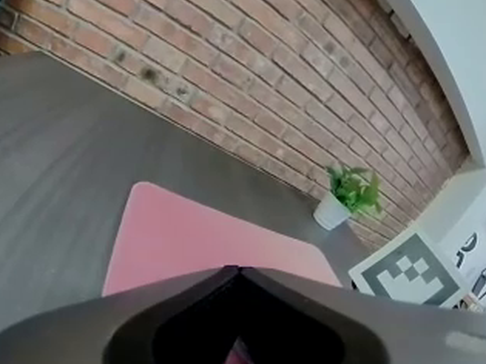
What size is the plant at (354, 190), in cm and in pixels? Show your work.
Actual size ≈ 13.3 cm
Edges: (354, 168), (354, 212)
Apparent size = 212 - 168 = 44 px
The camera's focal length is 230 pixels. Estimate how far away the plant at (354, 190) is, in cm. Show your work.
Depth = focal length * actual size / apparent size = 230 * 13.3 / 44 = 69.5 cm
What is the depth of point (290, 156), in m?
0.781
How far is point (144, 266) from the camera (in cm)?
23.0
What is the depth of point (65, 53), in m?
0.505
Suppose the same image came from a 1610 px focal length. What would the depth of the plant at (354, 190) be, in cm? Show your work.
Depth = focal length * actual size / apparent size = 1610 * 13.3 / 44 = 486.7 cm
